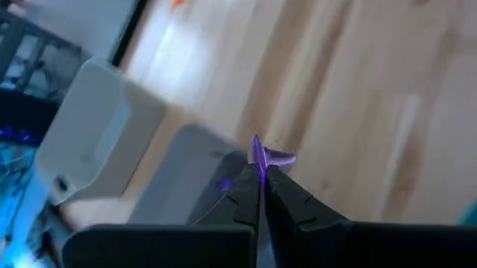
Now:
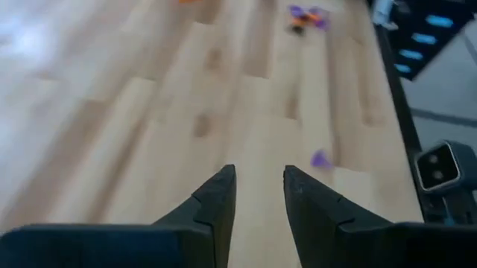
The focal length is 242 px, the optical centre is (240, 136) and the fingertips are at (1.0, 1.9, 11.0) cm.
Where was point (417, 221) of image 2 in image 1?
out of view
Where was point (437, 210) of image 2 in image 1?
out of view
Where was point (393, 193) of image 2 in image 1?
out of view
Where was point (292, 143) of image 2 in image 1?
out of view
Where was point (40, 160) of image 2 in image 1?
[265, 52]
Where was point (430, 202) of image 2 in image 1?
out of view
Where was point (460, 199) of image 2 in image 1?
out of view
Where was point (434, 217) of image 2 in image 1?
out of view
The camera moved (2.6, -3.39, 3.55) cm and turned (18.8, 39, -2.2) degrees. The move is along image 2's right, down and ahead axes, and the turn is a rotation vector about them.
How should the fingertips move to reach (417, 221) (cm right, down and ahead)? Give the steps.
In image 1: out of view, so can't triangulate
Depth by eye ≈ 25.1 cm
Right of the camera ≈ 18.7 cm
Down from the camera ≈ 9.0 cm
From the fingertips = (right, down, depth) - fingertips = (18.7, 9.0, 25.1) - (1.0, 1.9, 11.0) = (17.7, 7.1, 14.1) cm
Between the fingers? no
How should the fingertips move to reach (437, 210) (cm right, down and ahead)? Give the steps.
In image 1: out of view, so can't triangulate
Depth by eye ≈ 24.1 cm
Right of the camera ≈ 19.9 cm
Down from the camera ≈ 7.5 cm
From the fingertips = (right, down, depth) - fingertips = (19.9, 7.5, 24.1) - (1.0, 1.9, 11.0) = (18.9, 5.6, 13.1) cm
Between the fingers? no
